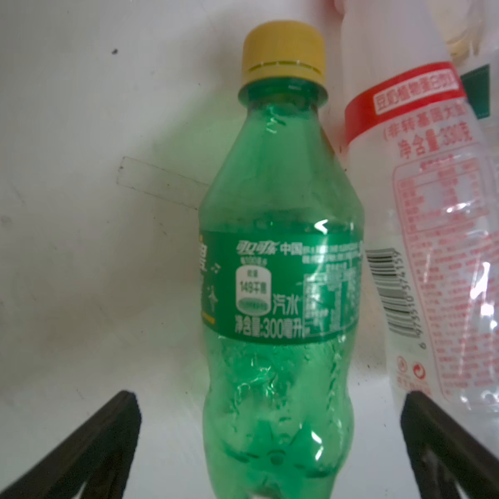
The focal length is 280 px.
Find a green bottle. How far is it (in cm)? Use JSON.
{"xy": [282, 213], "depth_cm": 8.2}
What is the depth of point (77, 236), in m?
0.121
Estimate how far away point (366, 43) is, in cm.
10.9
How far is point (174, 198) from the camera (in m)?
0.126
